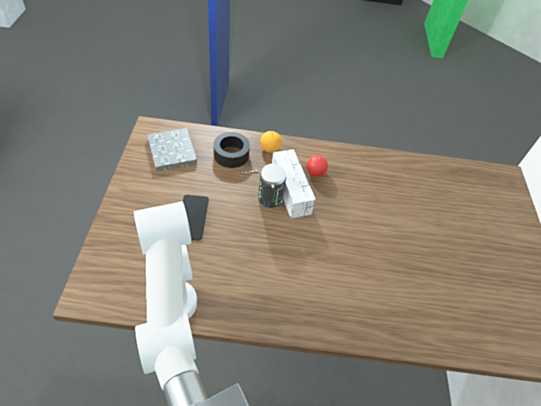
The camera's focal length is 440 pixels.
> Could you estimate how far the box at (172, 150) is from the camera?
Approximately 137cm.
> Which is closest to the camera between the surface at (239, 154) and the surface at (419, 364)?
The surface at (419, 364).
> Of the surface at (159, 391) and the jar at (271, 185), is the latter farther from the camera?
Nope.
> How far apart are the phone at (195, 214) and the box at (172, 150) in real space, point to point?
Approximately 25cm.
